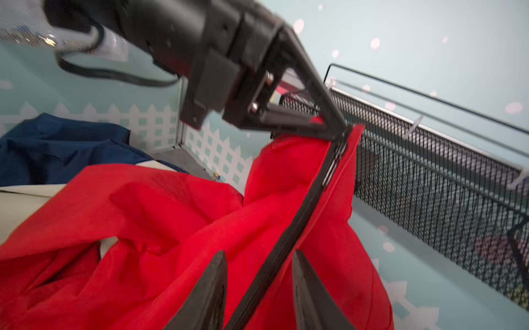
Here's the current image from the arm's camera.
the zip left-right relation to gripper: right
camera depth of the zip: 13.4 centimetres
